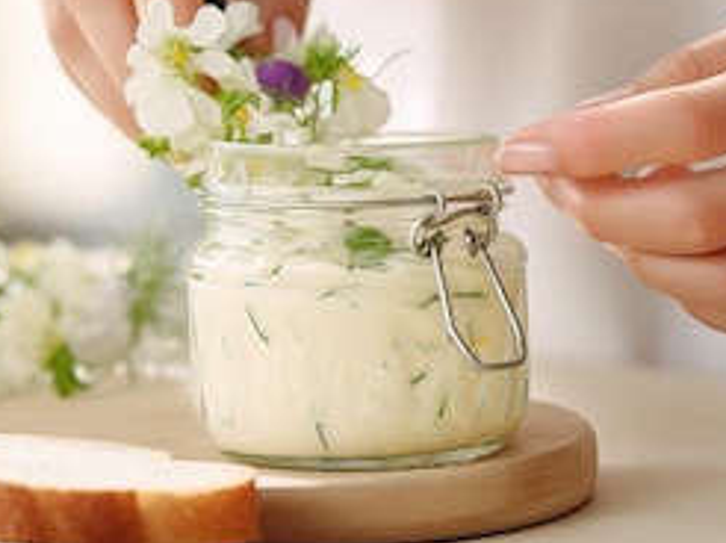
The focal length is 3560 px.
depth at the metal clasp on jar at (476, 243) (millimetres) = 931
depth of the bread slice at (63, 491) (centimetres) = 83.7
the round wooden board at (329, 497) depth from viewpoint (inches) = 35.2
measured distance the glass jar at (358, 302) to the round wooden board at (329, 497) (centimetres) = 5.0
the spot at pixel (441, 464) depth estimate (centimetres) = 92.0
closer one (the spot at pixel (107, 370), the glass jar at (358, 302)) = glass jar at (358, 302)
